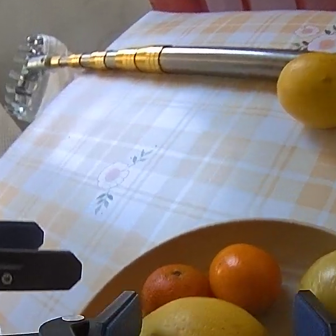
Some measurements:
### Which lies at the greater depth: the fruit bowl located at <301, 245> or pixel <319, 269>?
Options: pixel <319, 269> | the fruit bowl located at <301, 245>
the fruit bowl located at <301, 245>

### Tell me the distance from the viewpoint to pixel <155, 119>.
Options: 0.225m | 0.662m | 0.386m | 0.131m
0.386m

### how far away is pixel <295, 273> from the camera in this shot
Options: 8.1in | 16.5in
8.1in

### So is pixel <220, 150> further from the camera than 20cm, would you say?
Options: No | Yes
Yes

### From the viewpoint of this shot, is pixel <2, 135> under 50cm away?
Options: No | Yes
No

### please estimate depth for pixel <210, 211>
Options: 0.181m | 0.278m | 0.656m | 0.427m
0.278m

